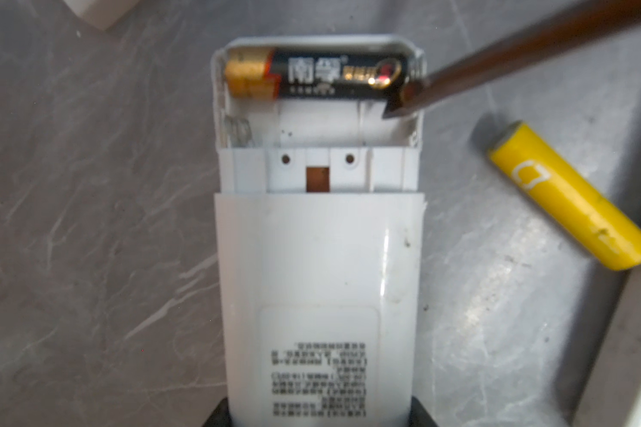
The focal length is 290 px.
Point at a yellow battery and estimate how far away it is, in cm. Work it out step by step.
Location: (569, 195)
Endpoints: (503, 138), (640, 264)
Apparent size = sqrt((640 - 503)**2 + (264 - 138)**2) = 186 px
Real size ~ 4.3 cm
Distance = focal length * real size / apparent size = 290 * 4.3 / 186 = 6.7 cm
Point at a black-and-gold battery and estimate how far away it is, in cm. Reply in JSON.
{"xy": [320, 75], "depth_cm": 6.7}
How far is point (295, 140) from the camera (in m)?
0.076
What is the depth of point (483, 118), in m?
0.076
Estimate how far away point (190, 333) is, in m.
0.113
